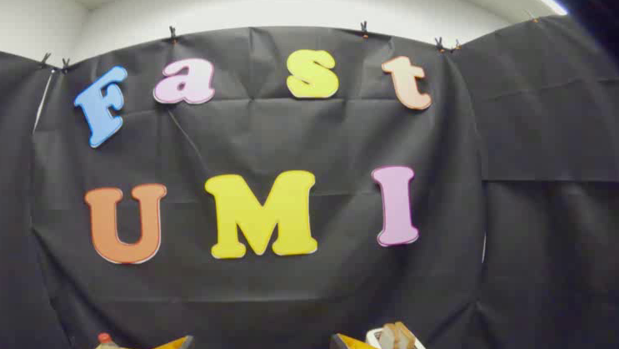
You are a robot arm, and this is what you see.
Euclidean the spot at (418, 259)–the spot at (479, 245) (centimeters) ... 29.6
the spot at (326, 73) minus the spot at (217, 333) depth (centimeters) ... 19.5
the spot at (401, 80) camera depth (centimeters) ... 97.2
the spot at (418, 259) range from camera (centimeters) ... 89.3
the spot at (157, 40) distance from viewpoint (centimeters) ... 83.8
